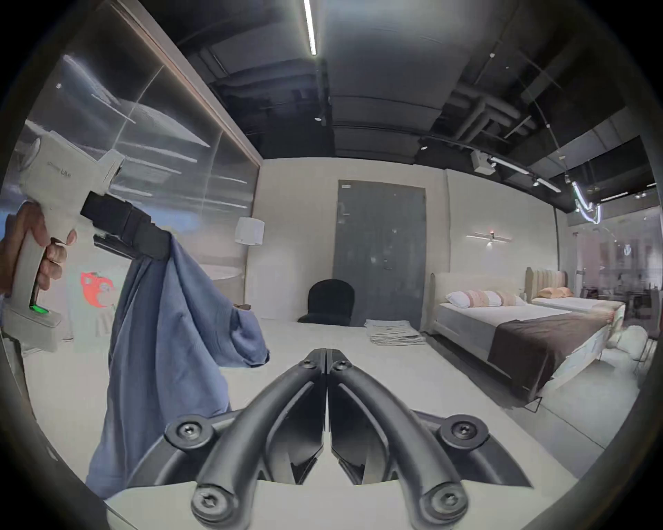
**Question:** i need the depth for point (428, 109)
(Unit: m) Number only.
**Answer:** 1.59

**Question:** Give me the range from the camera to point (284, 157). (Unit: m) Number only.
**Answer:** 2.98

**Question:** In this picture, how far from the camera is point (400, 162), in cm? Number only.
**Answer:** 285

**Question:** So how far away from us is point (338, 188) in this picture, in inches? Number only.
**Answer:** 115

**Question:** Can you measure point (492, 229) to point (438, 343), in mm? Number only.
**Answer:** 2298

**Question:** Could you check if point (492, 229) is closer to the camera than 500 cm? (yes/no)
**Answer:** Yes.

